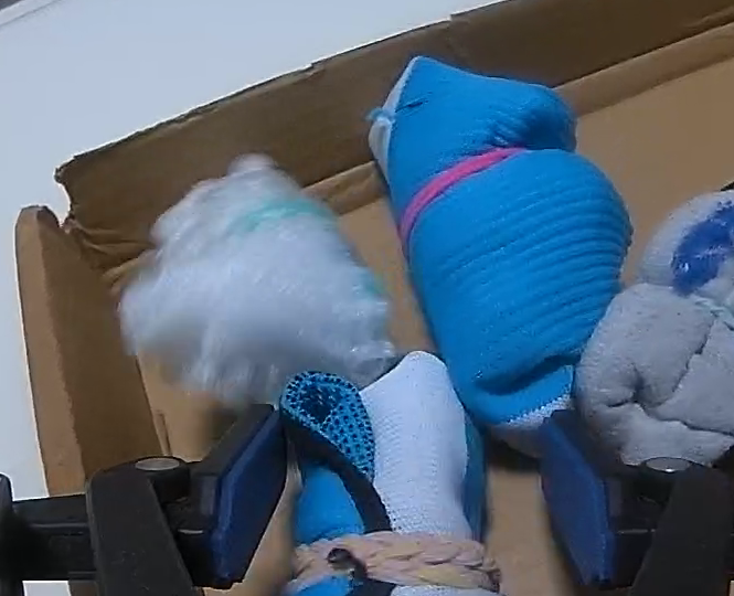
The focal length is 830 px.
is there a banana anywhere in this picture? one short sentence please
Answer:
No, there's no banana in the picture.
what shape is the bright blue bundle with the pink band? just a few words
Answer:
lumpy and elongated, pinched near the top
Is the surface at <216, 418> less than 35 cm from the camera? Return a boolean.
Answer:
True
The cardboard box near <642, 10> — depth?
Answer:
23.7 cm
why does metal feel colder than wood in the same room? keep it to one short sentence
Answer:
Metal conducts heat away from your skin faster than wood does.
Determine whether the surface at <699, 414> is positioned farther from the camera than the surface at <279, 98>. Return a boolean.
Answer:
False
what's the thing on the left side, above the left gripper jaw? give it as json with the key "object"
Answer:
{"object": "white fluffy-looking bundle with a pale green band"}
